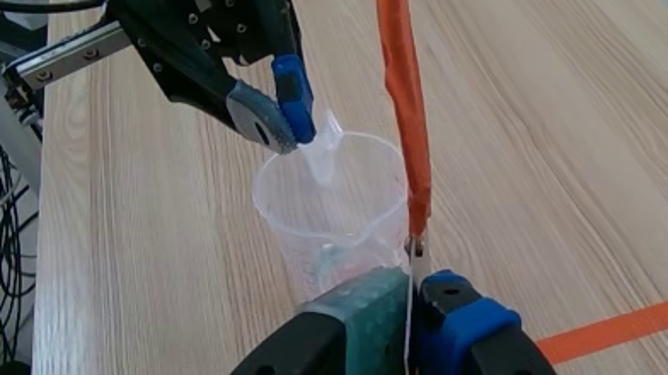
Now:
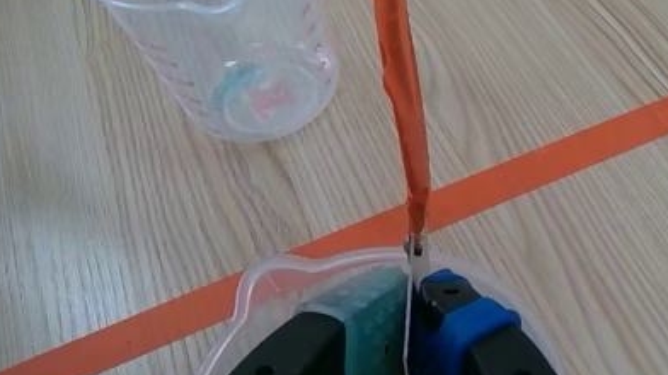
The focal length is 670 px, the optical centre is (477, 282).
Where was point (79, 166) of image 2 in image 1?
[207, 309]
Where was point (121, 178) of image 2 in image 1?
[239, 323]
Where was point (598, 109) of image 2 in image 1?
[588, 314]
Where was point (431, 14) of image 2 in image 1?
[474, 224]
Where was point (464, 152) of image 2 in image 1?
hidden
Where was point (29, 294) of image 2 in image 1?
out of view
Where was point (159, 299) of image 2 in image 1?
out of view
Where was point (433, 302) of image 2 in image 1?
on the gripper
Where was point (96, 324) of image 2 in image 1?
out of view
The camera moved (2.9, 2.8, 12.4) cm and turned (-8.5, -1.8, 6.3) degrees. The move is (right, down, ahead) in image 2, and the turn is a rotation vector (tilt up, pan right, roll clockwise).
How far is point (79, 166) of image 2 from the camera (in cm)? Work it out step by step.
In image 1: (207, 309)
Lens distortion: too large to triangulate
Depth by eye ≈ 32.3 cm
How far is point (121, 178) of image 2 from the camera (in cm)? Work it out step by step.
In image 1: (239, 323)
Lens distortion: small
With the camera's turn undone = (239, 323) rotated by (8.5, 1.8, -6.3) degrees = (263, 248)
Disparity in x = 263 - 121 = 142 px
Pixels from centre = 263 - 477 = -214 px
Depth = (focal length × move right - pixels from centre × move ahead) / disparity = (670 × 2.9 - (-214) × 12.4) / 142 = (1943 - (-2653.6)) / 142 = 4596.6 / 142 = 32.4 cm
